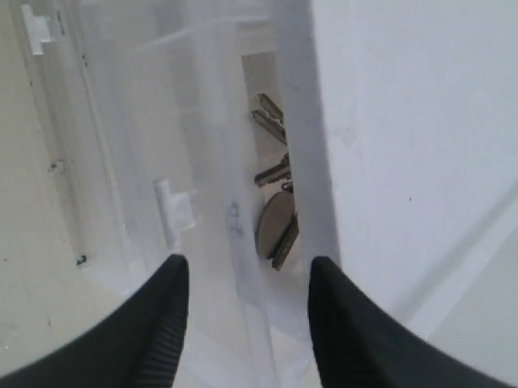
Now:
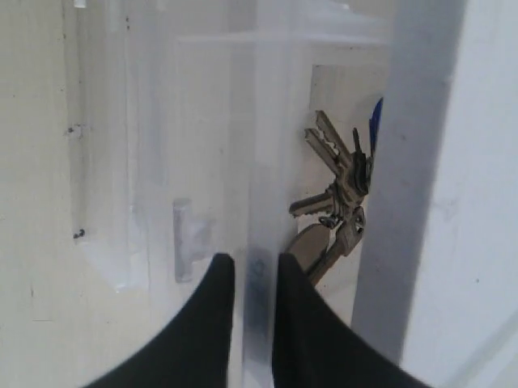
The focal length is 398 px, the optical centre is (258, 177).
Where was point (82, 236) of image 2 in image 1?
[84, 262]
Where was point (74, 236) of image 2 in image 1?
[77, 263]
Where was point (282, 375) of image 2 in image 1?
on the gripper
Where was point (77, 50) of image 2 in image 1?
[44, 93]
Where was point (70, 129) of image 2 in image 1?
[53, 165]
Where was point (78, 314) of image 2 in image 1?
hidden
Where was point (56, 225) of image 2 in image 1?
[58, 255]
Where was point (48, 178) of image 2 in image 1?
[41, 213]
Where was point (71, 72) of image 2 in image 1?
[43, 114]
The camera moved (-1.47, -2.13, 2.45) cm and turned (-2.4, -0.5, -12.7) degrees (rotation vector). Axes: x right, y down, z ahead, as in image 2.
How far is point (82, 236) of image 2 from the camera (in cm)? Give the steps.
Match in image 1: (84, 262)
Lens distortion: small
Without the rotation = (84, 262) rotated by (2.4, 0.5, 12.7) degrees = (77, 205)
Disparity in y = 205 - 236 = -31 px
Pixels from centre = 205 - 177 = 28 px
Depth = (focal length * move down - pixels from centre * move ahead) / disparity = (398 * (-2.13) - 28 * 2.45) / (-31) = (-847.74 - 68.6) / (-31) = -916.34 / (-31) = 29.6 cm
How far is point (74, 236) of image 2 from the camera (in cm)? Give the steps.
Match in image 1: (77, 263)
Lens distortion: small
Without the rotation = (77, 263) rotated by (2.4, 0.5, 12.7) degrees = (70, 205)
Disparity in y = 205 - 236 = -31 px
Pixels from centre = 205 - 177 = 28 px
Depth = (focal length * move down - pixels from centre * move ahead) / disparity = (398 * (-2.13) - 28 * 2.45) / (-31) = (-847.74 - 68.6) / (-31) = -916.34 / (-31) = 29.6 cm
